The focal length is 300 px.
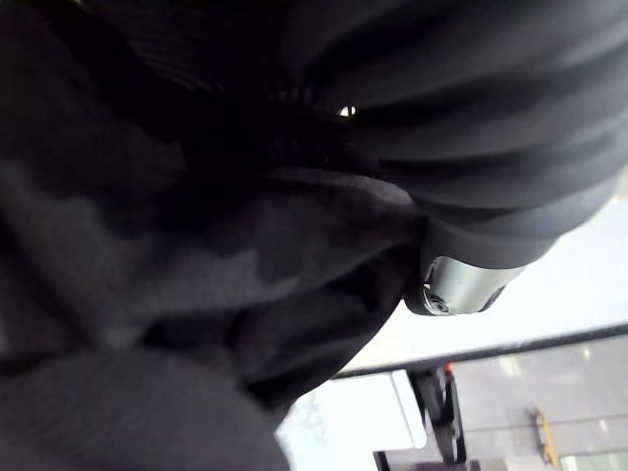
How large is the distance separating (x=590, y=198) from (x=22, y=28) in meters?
0.119

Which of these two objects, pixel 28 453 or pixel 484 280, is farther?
pixel 484 280

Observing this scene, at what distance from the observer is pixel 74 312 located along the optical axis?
0.214ft

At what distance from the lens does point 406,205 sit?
96 mm

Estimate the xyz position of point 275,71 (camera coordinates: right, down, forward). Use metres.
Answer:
(-0.010, -0.044, 0.084)

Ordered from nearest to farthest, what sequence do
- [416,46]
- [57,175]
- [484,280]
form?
[416,46] → [57,175] → [484,280]

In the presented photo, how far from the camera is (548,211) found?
6.2 centimetres

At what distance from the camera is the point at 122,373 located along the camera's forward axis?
0.068 m

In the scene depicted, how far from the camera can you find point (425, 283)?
0.103m

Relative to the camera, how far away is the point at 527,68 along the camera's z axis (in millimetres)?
41

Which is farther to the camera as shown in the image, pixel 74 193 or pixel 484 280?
pixel 484 280

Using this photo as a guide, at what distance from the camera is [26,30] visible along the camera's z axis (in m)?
0.064

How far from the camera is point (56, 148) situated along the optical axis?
66mm

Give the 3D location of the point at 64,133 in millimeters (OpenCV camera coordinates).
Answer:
(-54, -22, 69)

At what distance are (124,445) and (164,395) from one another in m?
0.011

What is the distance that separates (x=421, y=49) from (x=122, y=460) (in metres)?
0.095

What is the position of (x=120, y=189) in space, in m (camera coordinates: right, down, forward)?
(-0.047, -0.011, 0.076)

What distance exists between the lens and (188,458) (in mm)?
72

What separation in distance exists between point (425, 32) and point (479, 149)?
0.067 feet

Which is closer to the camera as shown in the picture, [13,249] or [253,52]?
[13,249]

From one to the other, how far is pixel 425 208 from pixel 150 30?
0.084 metres

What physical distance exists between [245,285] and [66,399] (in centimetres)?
4.3

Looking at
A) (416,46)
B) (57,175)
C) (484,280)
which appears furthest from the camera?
(484,280)
